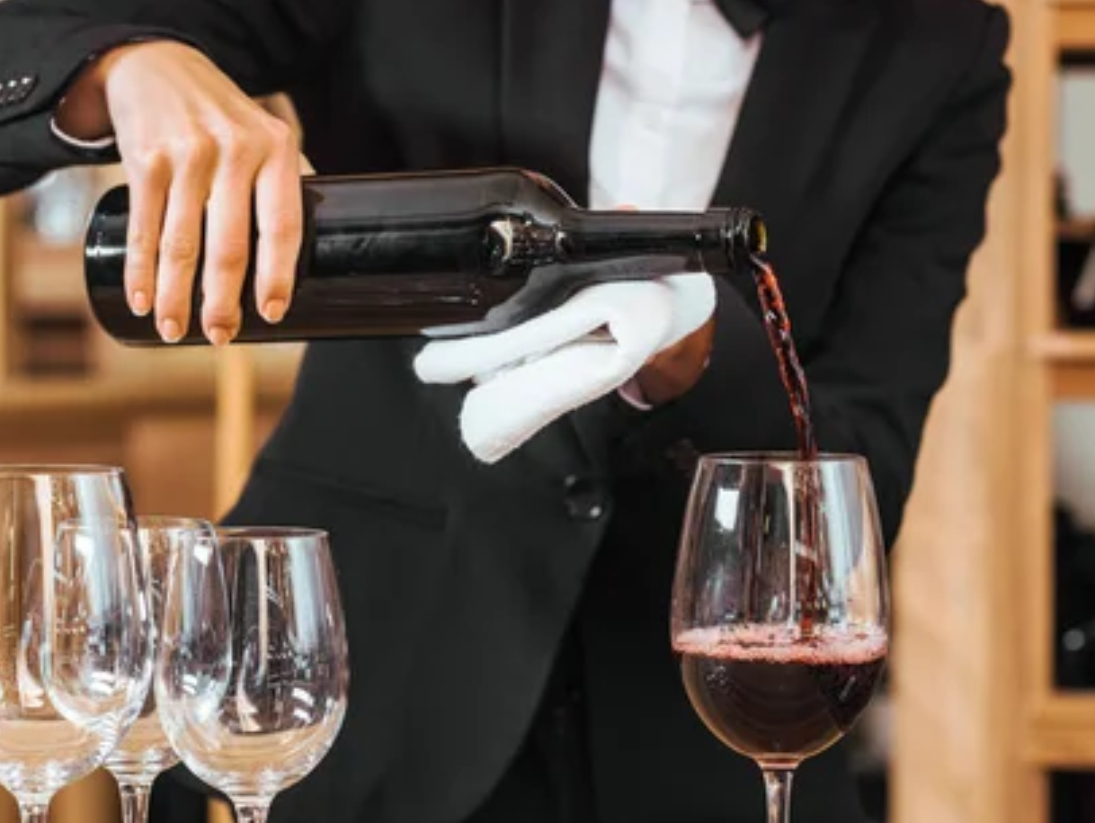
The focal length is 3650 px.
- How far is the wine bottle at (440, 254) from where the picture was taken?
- Close to 158 cm.
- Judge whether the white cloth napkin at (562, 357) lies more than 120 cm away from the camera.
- Yes.
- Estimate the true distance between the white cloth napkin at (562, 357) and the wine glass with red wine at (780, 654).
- Straight line: 16 cm.
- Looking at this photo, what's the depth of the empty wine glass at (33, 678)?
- Around 136 cm.
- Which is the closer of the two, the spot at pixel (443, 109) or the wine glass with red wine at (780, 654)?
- The wine glass with red wine at (780, 654) is nearer.
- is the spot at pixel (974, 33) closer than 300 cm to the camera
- Yes.
